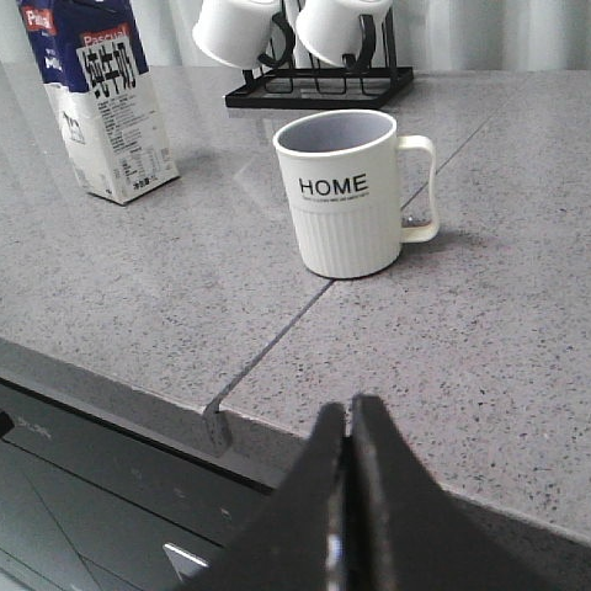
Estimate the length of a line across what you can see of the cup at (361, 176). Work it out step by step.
True span ≈ 11.3 cm
Edge pixels: (345, 109), (383, 267)
Span in the image = sqrt((383 - 345)^2 + (267 - 109)^2) = 163 px
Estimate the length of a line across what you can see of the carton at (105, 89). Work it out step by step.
True span ≈ 9.3 cm
Edge pixels: (51, 108), (149, 75)
Span in the image = sqrt((149 - 51)^2 + (108 - 75)^2) = 103 px
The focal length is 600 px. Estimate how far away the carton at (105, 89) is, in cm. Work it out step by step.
Distance from the camera = focal length * true span / span in the image = 600 * 9.3 / 103 = 54.2 cm
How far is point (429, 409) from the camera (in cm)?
31.7
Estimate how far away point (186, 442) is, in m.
0.373
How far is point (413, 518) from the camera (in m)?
0.074
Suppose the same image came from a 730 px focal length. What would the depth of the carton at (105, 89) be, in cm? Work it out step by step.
Distance from the camera = focal length * true span / span in the image = 730 * 9.3 / 103 = 65.9 cm
